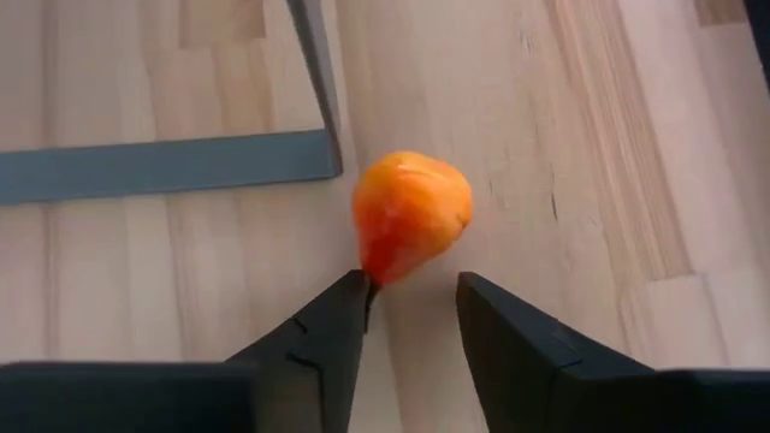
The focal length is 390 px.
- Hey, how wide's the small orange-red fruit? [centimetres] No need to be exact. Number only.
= 3
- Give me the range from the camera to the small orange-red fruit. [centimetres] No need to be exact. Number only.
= 9
